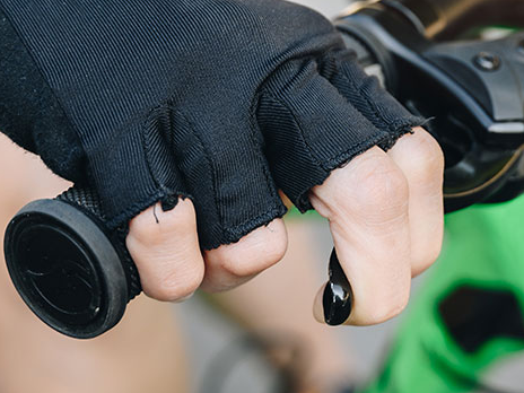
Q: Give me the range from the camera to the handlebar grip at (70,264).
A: 0.408 meters
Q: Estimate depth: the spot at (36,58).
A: 0.429 meters
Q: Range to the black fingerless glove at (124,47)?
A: 0.428 meters
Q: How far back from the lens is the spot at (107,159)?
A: 0.418 meters
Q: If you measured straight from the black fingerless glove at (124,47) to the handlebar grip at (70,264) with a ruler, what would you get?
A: 0.059 meters
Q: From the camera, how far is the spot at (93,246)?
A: 0.404 meters
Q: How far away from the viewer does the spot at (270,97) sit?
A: 0.428 meters
